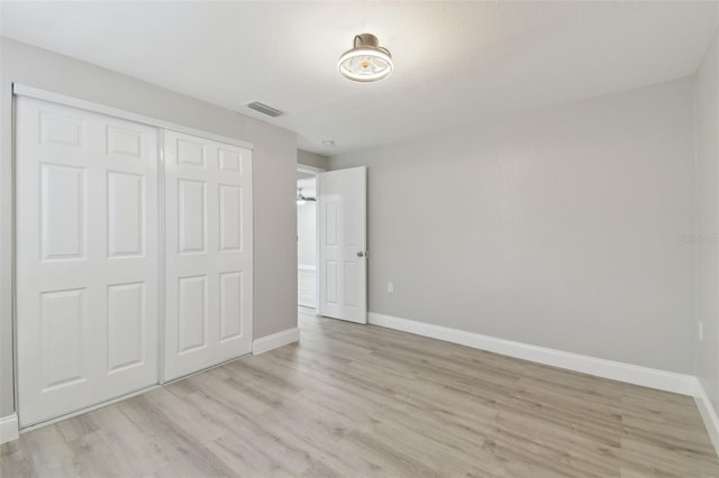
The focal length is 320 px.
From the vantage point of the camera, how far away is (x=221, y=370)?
292cm

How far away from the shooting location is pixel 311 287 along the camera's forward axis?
23.7 feet

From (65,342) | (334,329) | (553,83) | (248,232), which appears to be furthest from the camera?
(334,329)

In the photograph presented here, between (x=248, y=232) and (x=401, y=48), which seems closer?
(x=401, y=48)

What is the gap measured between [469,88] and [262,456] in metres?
2.99

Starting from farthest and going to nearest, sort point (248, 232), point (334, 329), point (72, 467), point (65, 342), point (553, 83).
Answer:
point (334, 329) → point (248, 232) → point (553, 83) → point (65, 342) → point (72, 467)

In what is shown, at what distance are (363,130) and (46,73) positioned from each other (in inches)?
104

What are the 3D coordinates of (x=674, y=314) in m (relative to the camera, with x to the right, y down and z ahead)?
(2.49, 0.60, 2.54)

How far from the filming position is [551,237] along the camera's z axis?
10.1 ft

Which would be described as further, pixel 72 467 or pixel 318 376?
pixel 318 376

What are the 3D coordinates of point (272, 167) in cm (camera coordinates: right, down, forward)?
(-95, -78, 350)

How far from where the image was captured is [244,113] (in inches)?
126

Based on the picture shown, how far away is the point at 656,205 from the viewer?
260 centimetres

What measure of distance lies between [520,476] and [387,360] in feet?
5.31

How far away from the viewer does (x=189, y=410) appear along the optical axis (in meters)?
2.27

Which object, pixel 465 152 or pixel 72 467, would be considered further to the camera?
pixel 465 152

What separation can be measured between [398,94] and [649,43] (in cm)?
167

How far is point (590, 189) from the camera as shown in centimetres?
287

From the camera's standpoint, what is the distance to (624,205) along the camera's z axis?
8.93 feet

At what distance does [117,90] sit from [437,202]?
3182mm

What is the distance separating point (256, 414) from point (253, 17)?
98.1 inches

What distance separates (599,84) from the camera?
259 cm

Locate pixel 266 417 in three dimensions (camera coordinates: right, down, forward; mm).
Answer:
(-629, 1215, 2176)
